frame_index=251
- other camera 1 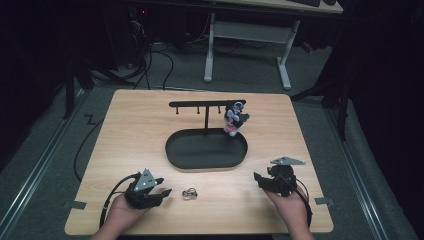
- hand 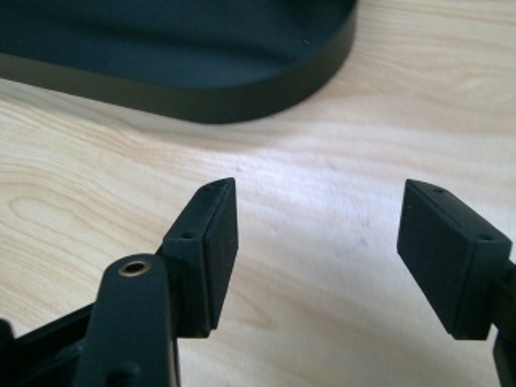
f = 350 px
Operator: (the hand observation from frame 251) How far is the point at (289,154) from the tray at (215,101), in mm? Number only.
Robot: 45
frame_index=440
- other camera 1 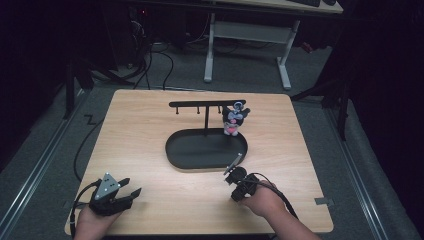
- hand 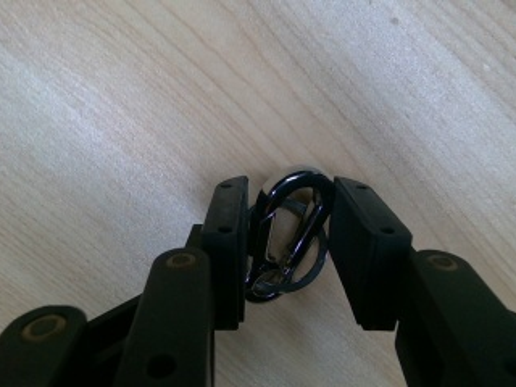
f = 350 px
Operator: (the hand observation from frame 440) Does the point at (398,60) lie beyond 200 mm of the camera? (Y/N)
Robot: N
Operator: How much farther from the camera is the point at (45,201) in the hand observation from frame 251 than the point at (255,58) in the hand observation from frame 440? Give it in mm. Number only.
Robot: 86
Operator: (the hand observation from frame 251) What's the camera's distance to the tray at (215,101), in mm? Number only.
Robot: 176
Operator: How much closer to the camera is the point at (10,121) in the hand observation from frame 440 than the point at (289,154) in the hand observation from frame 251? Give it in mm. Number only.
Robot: 71
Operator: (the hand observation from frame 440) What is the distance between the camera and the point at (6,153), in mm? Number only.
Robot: 110
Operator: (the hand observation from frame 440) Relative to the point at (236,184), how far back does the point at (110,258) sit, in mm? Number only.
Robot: 24
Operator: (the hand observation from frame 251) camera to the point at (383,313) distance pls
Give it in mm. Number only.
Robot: 139
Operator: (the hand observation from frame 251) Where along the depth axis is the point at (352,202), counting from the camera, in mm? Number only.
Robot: 162
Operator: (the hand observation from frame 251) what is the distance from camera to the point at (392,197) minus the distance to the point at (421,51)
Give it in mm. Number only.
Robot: -34
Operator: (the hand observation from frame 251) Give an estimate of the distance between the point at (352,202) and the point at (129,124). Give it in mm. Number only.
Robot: 131
